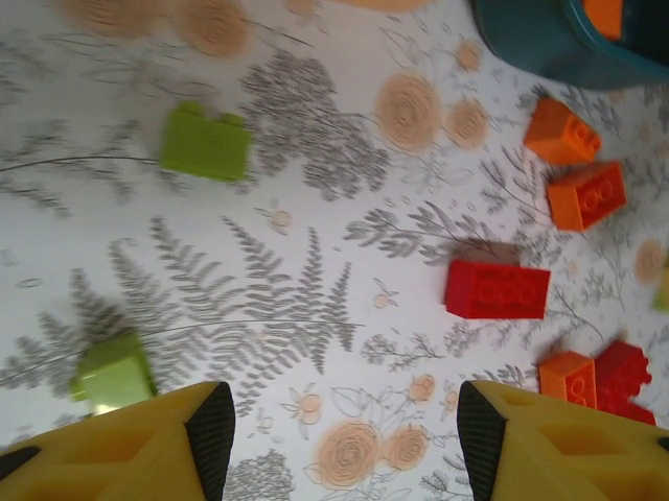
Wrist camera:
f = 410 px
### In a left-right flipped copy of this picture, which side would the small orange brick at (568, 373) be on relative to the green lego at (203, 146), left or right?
left

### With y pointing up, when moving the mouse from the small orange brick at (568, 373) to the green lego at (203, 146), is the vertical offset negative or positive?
positive

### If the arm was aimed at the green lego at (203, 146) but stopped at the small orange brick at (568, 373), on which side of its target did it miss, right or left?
right

